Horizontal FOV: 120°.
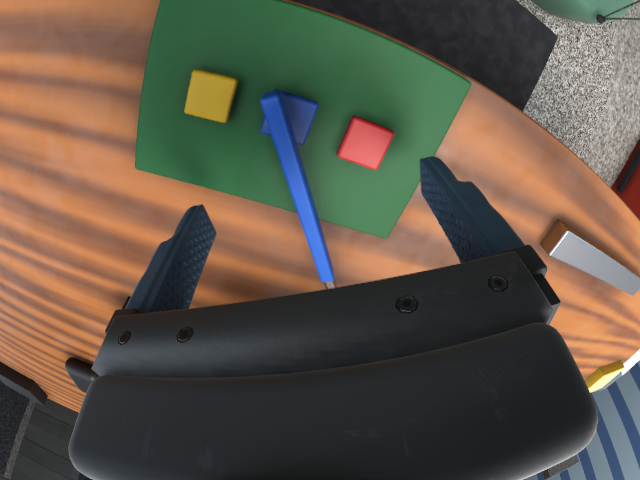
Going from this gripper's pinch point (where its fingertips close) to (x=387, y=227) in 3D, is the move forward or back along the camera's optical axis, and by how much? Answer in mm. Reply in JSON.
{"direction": "forward", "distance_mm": 54}

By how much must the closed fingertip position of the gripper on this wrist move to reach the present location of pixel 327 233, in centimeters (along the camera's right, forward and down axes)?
(1.0, 6.6, 1.7)

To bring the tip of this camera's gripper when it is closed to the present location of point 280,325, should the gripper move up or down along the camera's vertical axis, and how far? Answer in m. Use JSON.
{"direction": "down", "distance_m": 0.040}

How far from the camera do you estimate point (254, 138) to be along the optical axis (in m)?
0.165

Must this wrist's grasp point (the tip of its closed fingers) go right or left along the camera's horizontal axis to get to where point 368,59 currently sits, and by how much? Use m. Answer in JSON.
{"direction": "right", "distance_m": 0.030}

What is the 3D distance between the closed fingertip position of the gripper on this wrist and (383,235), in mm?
78

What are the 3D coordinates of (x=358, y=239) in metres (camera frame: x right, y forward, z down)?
(0.028, 0.221, 0.000)

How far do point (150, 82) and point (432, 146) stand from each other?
6.68 inches

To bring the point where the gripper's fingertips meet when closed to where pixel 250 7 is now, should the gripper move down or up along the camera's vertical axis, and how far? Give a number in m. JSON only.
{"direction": "up", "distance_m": 0.095}

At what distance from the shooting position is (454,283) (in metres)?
0.060

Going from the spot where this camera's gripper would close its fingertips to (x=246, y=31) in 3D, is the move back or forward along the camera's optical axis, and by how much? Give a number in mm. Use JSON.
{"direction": "back", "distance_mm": 23}

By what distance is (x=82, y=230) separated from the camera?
0.208 m

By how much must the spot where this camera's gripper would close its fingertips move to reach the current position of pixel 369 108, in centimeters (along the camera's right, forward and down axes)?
(3.2, 0.5, -5.1)

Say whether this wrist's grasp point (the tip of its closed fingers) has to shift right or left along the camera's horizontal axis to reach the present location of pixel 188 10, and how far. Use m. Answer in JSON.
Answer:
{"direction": "left", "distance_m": 0.064}

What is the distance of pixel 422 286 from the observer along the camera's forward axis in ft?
0.204

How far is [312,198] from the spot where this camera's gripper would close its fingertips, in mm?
32

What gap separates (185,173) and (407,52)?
14.8 cm

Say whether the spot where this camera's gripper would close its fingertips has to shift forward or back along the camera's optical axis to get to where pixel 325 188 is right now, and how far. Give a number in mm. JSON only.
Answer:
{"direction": "forward", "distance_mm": 35}

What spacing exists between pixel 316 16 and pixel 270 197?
110 millimetres

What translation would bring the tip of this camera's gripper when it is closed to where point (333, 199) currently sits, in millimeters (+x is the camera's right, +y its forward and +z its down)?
(13, 40, -4)
